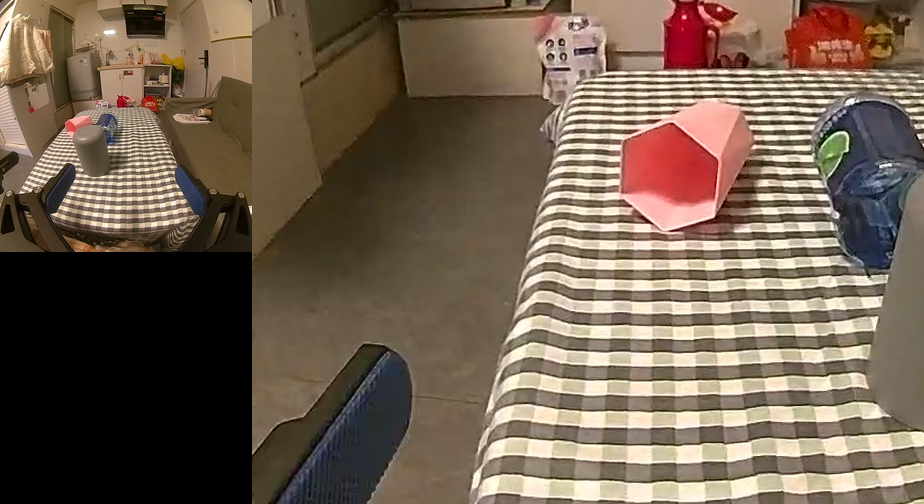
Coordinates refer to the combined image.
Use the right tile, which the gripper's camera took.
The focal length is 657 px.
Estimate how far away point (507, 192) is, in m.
1.46
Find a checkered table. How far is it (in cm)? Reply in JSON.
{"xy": [700, 502], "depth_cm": 22.4}
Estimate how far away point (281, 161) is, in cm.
129.1
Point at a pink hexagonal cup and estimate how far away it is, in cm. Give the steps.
Pixel: (685, 164)
Opposite edges: (665, 120), (714, 219)
Size in pixels = √((714 − 665)² + (219 − 120)²) = 110 px
Actual size ≈ 6.8 cm
Depth = focal length × actual size ÷ size in pixels = 657 × 6.8 ÷ 110 = 40.6 cm
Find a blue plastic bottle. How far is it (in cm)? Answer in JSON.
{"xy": [868, 172], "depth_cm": 33.8}
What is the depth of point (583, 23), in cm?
189.3
